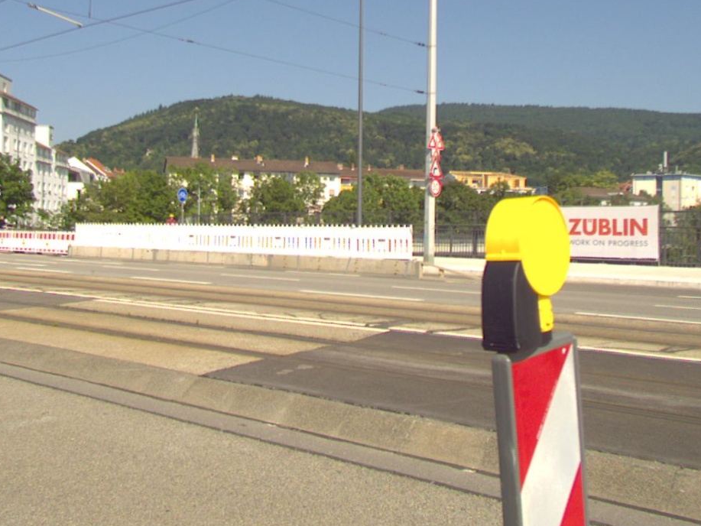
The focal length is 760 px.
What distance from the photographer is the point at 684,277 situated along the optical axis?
2230 centimetres

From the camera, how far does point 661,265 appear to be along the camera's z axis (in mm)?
26231

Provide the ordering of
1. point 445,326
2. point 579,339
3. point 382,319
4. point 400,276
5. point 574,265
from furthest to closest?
point 574,265, point 400,276, point 382,319, point 445,326, point 579,339

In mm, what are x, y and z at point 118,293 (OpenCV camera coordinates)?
(-4225, 544, 13619)

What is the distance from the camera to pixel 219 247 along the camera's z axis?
90.1ft

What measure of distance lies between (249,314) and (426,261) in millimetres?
16389

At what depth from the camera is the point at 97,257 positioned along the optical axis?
31.4m

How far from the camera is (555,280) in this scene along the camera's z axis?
23.0 metres

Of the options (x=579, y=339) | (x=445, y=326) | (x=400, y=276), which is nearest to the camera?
(x=579, y=339)

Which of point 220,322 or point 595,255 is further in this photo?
point 595,255

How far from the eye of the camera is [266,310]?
35.1 ft

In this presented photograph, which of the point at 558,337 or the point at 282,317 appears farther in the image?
the point at 282,317

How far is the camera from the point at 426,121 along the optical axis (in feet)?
85.6

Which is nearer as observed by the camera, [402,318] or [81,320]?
[81,320]

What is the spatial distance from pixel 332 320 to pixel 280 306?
2.06m

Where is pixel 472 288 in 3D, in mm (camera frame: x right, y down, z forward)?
(3005, 597, 19570)

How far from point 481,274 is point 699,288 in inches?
243

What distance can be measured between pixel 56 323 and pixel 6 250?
31.0 metres

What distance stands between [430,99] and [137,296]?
15.8 m

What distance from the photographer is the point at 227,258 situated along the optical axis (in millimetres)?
26855

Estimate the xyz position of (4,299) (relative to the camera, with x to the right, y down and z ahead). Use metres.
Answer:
(-5.62, 0.58, 12.06)

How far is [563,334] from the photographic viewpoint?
29.5ft

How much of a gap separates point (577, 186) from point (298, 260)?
76.8 feet
